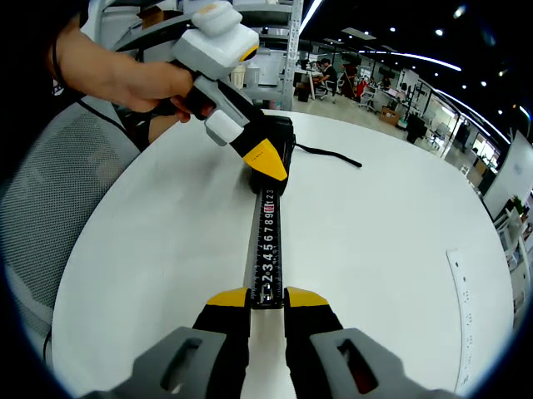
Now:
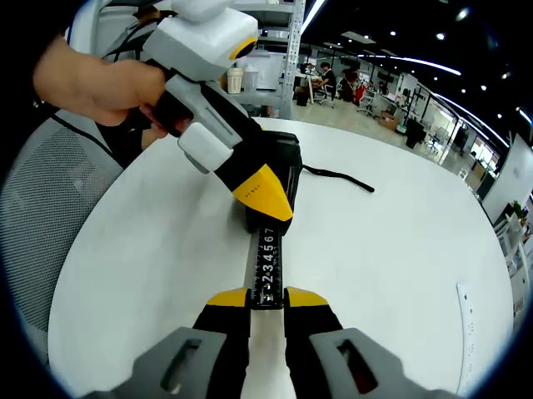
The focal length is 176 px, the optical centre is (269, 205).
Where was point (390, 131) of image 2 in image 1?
[391, 126]
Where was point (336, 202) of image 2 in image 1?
[329, 174]
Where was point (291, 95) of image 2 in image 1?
[291, 90]
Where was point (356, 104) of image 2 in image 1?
[357, 99]
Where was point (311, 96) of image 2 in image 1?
[312, 92]
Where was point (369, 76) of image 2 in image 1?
[370, 71]
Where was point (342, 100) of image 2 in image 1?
[343, 96]
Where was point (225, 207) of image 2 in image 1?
[233, 179]
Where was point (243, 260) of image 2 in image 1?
[250, 213]
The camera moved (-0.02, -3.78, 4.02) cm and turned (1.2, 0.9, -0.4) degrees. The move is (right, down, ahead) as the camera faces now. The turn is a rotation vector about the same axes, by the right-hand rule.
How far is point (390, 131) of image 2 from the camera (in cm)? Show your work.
Same point in image 1: (391, 126)
Lens distortion: too large to triangulate
Depth by eye ≈ 321.8 cm
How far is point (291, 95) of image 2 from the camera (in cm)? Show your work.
Same point in image 1: (291, 90)
Lens distortion: too large to triangulate
Depth by eye ≈ 76.4 cm
